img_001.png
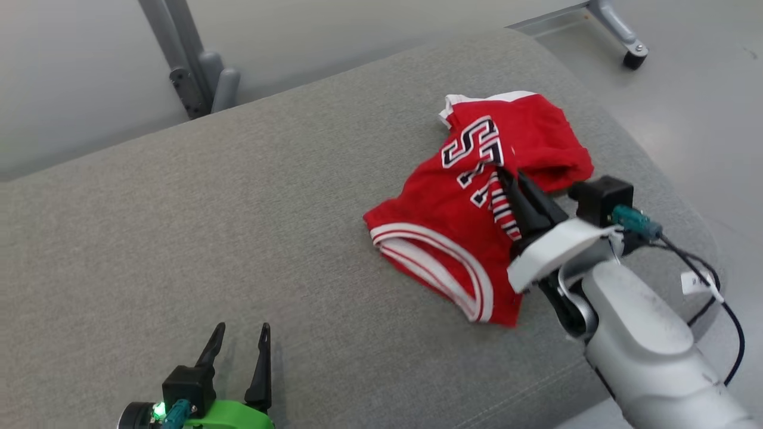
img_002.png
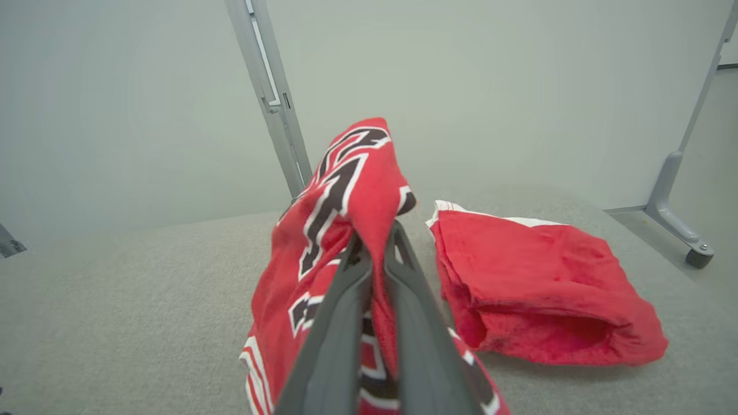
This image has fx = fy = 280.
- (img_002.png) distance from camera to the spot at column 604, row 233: 13.1 inches
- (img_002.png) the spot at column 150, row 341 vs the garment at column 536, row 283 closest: the garment at column 536, row 283
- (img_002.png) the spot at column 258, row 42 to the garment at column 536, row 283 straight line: 24.3 inches
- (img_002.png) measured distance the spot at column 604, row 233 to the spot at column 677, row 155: 22.6 inches
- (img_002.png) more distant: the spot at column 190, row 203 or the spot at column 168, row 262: the spot at column 190, row 203
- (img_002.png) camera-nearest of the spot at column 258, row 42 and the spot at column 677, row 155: the spot at column 258, row 42
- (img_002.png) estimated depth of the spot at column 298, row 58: 22.3 inches
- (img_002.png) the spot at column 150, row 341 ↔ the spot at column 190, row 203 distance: 22.4 inches
